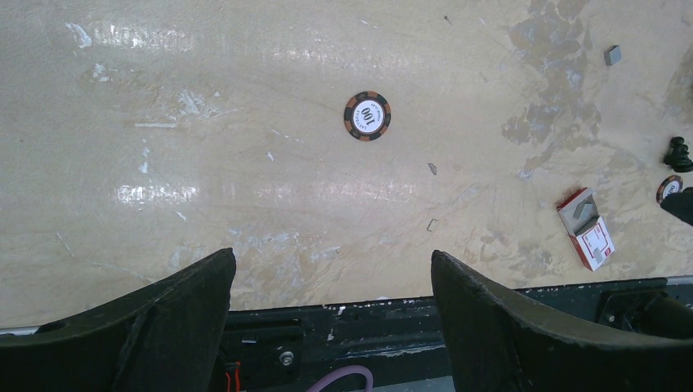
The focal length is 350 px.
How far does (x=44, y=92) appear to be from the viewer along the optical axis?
219 mm

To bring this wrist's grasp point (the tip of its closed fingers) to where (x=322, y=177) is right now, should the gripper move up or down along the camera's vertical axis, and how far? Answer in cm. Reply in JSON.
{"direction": "up", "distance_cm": 4.2}

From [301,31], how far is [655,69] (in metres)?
0.376

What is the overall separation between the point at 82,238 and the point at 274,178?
0.145 metres

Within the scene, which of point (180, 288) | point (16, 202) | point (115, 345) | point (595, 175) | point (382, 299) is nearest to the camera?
point (115, 345)

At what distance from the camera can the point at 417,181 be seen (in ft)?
1.066

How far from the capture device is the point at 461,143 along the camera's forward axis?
1.067ft

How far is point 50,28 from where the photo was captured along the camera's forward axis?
8.24 inches

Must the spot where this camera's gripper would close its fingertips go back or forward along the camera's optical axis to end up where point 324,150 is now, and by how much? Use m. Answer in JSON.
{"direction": "forward", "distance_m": 0.139}

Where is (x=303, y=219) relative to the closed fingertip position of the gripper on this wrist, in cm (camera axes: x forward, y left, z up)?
(15.4, 3.4, 0.7)

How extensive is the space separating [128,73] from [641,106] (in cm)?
48.9

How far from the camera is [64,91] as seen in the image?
0.222m

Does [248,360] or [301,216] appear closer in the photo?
[301,216]

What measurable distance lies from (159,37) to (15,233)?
0.168 meters

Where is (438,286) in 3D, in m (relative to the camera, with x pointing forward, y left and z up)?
(0.135, -0.033, -0.033)

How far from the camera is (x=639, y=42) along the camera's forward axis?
1.142 feet

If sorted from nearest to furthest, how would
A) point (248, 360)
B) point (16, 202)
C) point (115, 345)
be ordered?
point (115, 345)
point (16, 202)
point (248, 360)

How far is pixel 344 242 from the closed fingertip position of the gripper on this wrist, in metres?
0.176

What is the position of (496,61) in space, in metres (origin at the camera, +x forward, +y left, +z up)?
(0.307, -0.127, 0.121)

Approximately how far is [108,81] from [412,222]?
0.264 meters

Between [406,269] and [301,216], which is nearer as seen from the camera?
[301,216]

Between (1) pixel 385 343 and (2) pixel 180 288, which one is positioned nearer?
(2) pixel 180 288

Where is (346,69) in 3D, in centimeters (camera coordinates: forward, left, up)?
(27.1, 0.5, 10.0)

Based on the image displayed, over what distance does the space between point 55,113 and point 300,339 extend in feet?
0.861

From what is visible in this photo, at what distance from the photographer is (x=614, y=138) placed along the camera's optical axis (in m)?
0.383

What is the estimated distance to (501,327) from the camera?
0.268 feet

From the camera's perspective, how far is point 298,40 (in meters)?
0.253
